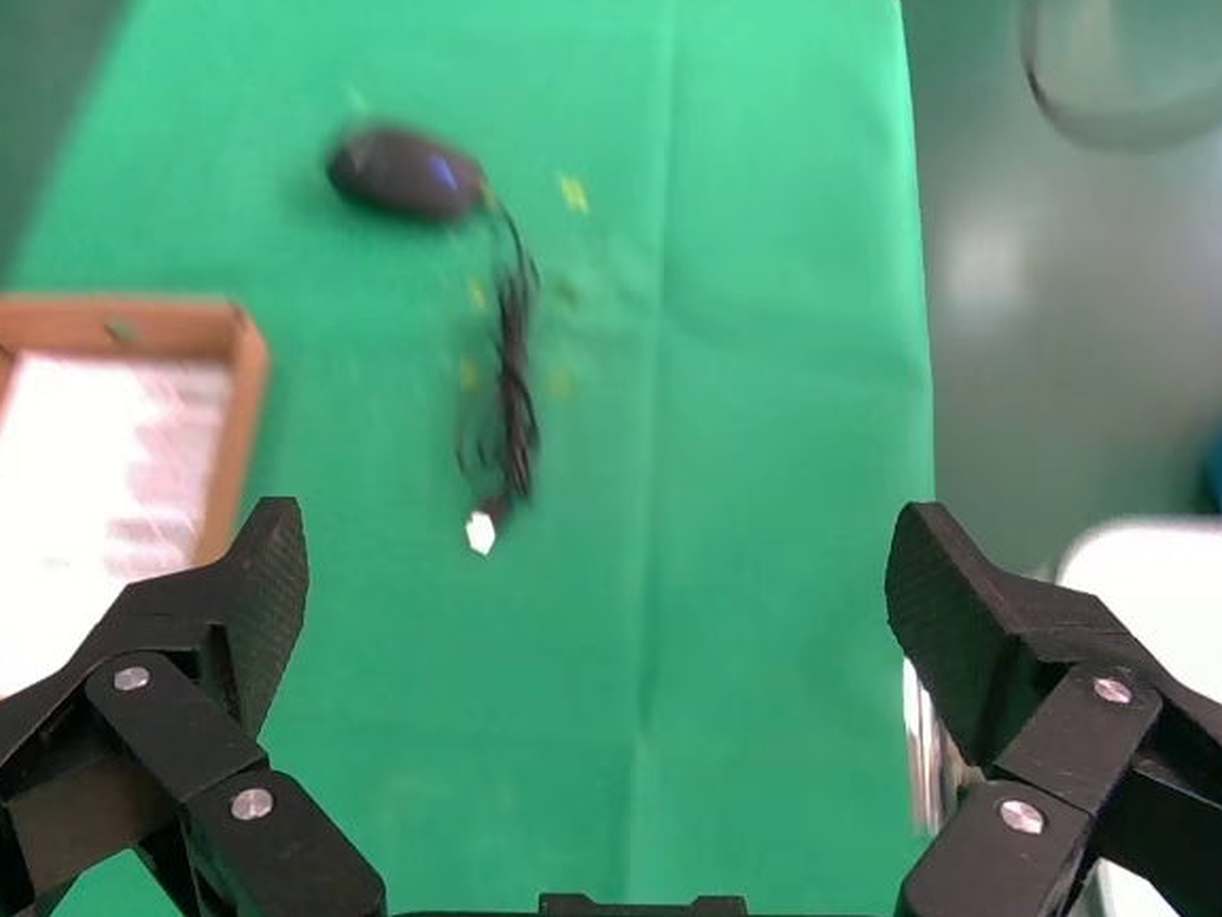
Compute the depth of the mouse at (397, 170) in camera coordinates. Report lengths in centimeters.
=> approximately 56.9cm
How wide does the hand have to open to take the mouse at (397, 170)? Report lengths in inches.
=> approximately 2.1in
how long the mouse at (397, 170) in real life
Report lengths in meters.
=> approximately 0.098m
